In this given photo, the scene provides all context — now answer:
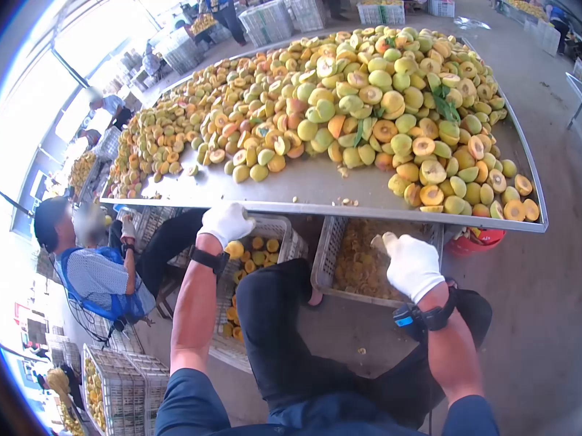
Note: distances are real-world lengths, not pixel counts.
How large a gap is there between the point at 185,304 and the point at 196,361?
0.098 m

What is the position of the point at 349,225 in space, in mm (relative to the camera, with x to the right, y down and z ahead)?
(229, 27, 859)

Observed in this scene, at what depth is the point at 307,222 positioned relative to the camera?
0.976m

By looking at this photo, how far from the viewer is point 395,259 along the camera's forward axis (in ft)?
1.065

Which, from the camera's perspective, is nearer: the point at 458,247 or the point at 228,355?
the point at 458,247

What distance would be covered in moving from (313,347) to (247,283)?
47.7 cm

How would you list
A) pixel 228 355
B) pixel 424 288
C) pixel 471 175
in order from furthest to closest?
pixel 228 355 > pixel 471 175 > pixel 424 288

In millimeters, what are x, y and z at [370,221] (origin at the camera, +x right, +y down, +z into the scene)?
(312, 15, 841)

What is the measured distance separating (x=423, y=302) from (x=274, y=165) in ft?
1.719

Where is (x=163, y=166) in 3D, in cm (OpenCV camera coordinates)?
(-57.5, -22.9, 86.6)

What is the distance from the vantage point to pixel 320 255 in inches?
25.11

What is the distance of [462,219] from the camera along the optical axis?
0.360 m

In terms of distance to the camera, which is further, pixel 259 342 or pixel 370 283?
pixel 370 283

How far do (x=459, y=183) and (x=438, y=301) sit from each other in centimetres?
29.6

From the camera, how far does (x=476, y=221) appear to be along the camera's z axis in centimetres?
34.7

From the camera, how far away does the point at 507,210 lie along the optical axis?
331 millimetres

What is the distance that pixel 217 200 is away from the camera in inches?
28.12

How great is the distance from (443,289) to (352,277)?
49.0cm

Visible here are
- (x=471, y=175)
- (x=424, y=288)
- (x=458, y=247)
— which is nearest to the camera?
(x=424, y=288)

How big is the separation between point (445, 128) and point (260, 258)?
0.831m

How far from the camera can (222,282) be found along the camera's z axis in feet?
2.972

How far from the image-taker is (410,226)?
0.786 metres

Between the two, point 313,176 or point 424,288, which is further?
point 313,176
